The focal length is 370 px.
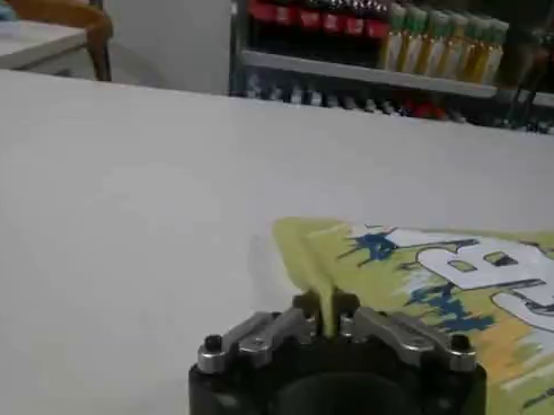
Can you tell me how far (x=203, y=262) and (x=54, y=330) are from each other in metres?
0.089

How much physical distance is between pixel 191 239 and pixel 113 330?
0.281ft

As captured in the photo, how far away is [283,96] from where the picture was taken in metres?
1.357

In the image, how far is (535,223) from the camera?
1.116ft

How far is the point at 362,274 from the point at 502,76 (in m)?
1.338

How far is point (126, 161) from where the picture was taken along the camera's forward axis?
35.9cm

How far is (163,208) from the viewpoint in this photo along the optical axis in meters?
0.301

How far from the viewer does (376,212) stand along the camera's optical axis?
1.076ft

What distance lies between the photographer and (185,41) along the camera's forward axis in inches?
67.47

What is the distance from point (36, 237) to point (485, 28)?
140.1 centimetres

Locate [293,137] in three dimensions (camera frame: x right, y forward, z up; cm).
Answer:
(2.1, 45.4, 8.6)

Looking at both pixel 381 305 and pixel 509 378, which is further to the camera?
pixel 381 305

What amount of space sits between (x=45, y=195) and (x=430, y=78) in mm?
1243

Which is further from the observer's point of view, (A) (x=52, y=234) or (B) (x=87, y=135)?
(B) (x=87, y=135)

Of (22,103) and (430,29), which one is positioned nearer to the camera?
(22,103)

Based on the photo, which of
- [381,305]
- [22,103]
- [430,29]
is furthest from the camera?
[430,29]

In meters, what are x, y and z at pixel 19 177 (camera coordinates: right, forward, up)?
(-0.209, 0.317, 0.024)

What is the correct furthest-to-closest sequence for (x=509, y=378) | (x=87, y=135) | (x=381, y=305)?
(x=87, y=135)
(x=381, y=305)
(x=509, y=378)

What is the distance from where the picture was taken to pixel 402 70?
1.244 metres

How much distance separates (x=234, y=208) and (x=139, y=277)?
0.333 ft

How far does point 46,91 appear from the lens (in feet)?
1.625

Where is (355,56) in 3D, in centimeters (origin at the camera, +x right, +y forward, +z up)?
(26.8, 124.3, 50.7)

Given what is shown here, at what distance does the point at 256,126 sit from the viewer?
470mm
